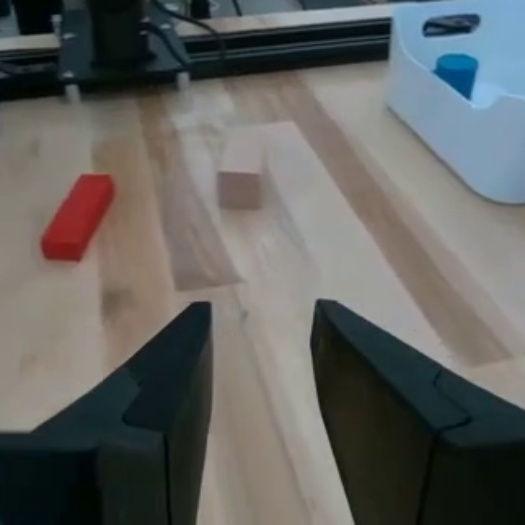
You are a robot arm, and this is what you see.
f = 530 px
From the hand's current position, the red bar is to the left.
